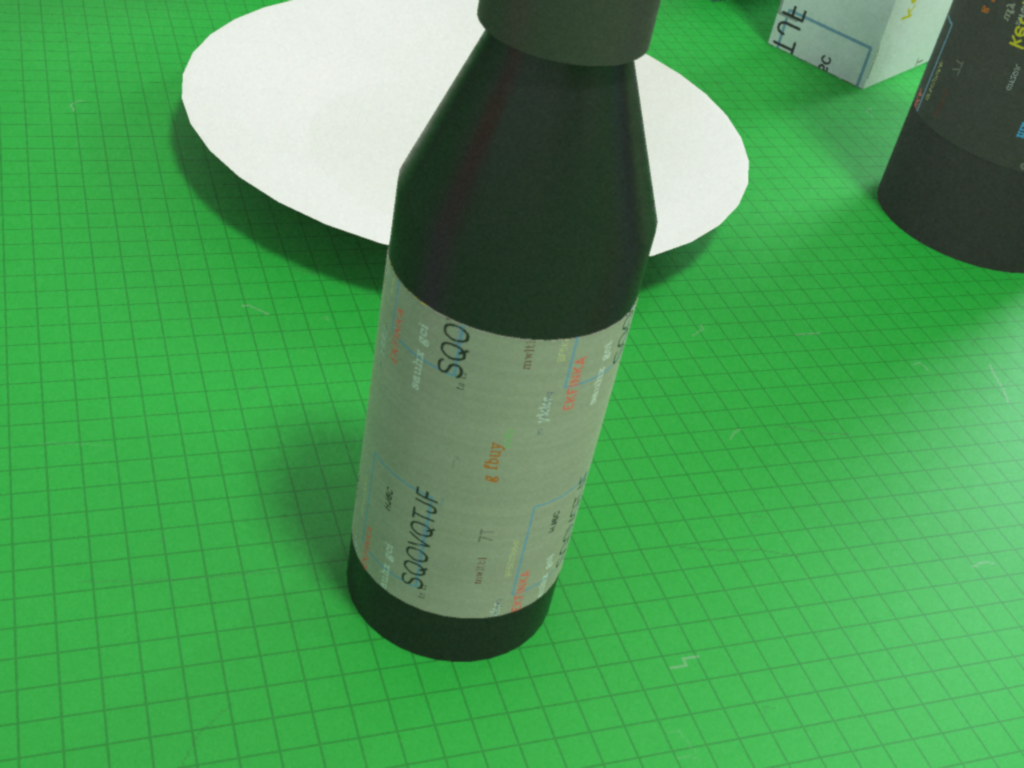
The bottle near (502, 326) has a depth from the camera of 8.7 inches.
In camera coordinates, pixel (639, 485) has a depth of 13.2 inches.
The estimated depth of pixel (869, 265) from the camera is 17.7 inches.
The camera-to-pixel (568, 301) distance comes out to 8.6 inches.
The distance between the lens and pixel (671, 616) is 11.8 inches.
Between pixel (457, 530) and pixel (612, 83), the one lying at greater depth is pixel (457, 530).
